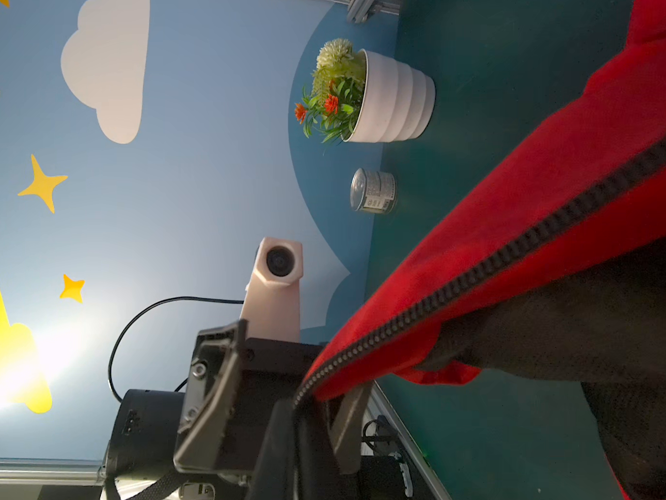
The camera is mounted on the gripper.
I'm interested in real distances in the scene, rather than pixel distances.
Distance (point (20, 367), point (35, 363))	32 mm
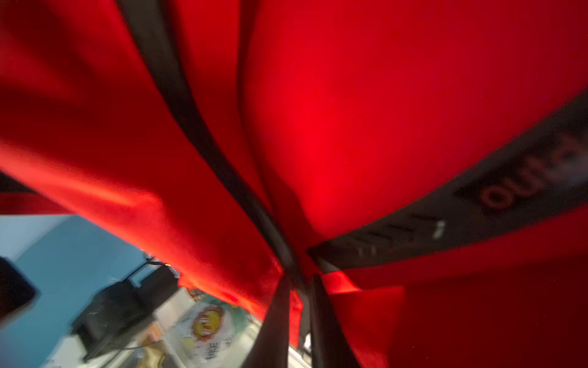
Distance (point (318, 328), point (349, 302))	34 mm
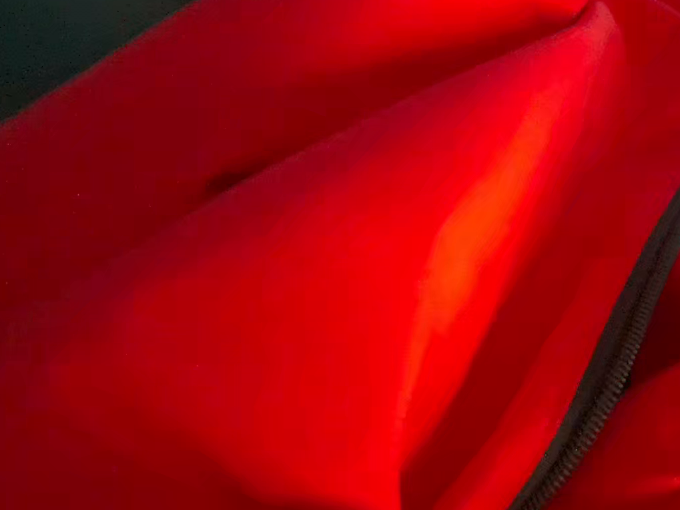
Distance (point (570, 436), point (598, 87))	89 mm
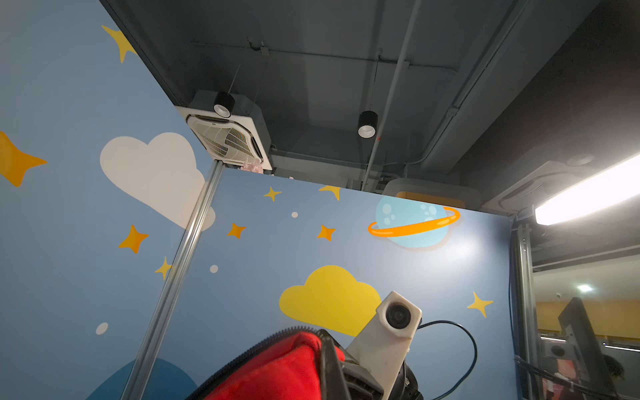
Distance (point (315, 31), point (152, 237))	2305 mm
